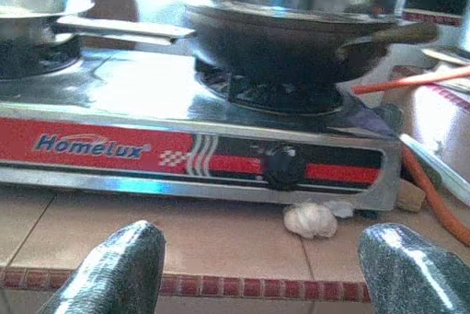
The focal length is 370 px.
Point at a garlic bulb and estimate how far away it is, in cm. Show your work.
Pixel: (309, 219)
Edge pixels: (284, 220), (336, 220)
Size in pixels = 336 - 284 = 52 px
Actual size: about 5.4 cm
Distance = focal length * actual size / size in pixels = 370 * 5.4 / 52 = 38.4 cm
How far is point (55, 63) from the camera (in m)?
0.495
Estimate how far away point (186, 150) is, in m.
0.389
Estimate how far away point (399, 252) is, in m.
0.081
